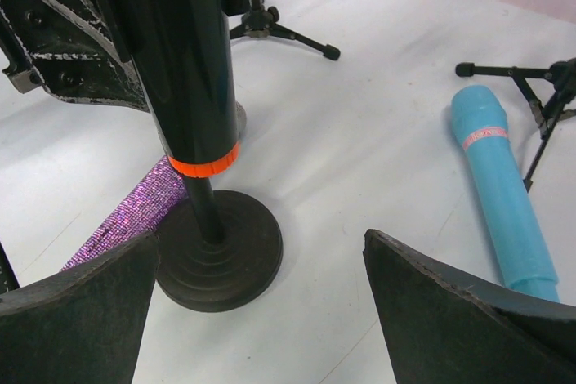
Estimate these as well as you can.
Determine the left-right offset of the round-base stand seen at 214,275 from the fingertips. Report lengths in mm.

Left by 37 millimetres.

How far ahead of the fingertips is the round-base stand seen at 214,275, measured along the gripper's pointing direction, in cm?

4.8 centimetres.

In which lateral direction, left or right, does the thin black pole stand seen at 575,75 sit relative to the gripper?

Right.

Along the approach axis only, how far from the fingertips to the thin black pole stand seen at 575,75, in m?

0.196 metres.

